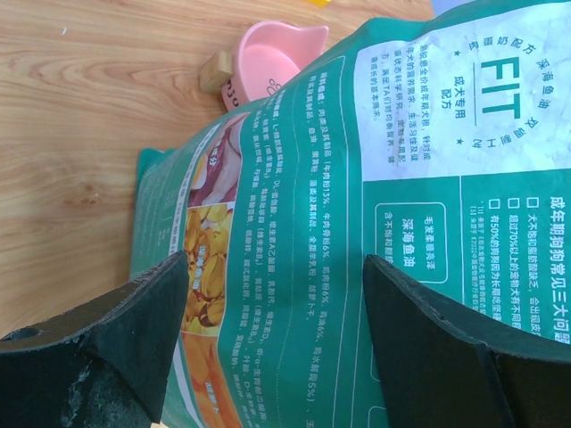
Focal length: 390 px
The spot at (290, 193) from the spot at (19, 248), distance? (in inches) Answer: 8.6
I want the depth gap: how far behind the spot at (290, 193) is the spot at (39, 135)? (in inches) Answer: 5.1
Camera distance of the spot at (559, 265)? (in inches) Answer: 4.5
